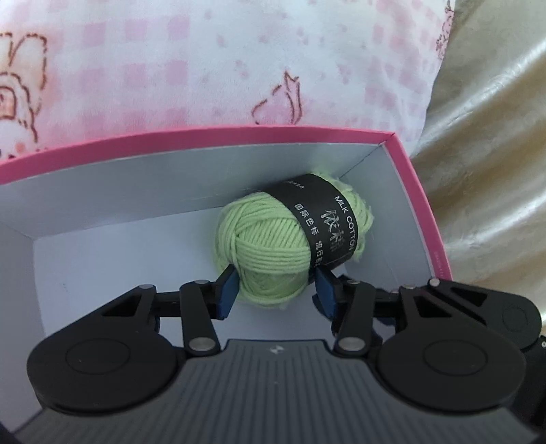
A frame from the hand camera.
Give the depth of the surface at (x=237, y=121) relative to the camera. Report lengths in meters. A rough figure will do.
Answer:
About 0.16 m
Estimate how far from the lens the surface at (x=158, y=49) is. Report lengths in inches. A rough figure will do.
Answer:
About 5 in
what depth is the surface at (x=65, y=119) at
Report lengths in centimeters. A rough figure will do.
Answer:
About 10 cm
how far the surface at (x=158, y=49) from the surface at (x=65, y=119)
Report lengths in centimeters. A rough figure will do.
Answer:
About 7 cm
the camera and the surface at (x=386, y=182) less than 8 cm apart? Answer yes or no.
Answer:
No
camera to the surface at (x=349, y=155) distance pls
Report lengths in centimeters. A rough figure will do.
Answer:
About 18 cm
